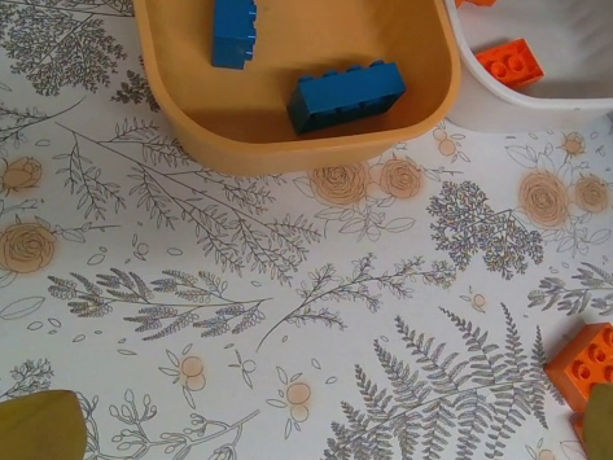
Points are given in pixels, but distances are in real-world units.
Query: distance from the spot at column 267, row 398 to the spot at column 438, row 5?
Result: 23.4 cm
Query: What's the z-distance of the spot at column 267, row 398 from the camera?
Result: 26.8 cm
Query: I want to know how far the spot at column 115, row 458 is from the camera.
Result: 24.5 cm
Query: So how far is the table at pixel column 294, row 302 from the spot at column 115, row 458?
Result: 11.6 cm
